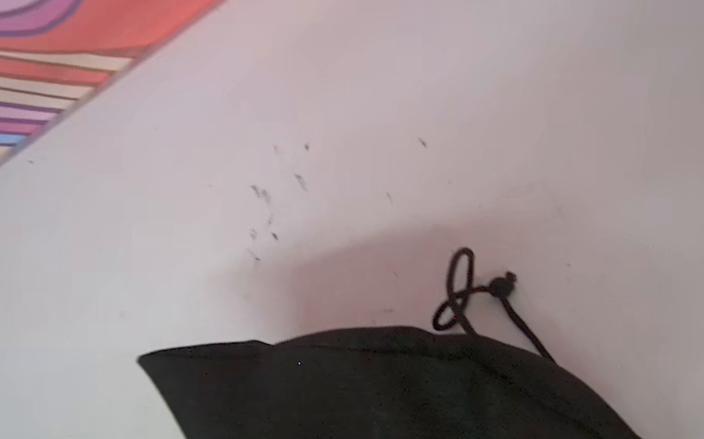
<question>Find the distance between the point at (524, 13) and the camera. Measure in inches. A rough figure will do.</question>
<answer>12 inches</answer>
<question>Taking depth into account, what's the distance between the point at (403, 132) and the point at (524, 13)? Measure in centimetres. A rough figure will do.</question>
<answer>9 centimetres</answer>
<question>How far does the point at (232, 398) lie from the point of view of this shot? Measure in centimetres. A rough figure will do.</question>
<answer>19 centimetres</answer>
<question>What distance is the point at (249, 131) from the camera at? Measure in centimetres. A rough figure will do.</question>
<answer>35 centimetres</answer>
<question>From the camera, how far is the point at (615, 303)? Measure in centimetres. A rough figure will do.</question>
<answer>23 centimetres</answer>
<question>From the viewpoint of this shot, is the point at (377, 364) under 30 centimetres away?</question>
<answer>yes</answer>
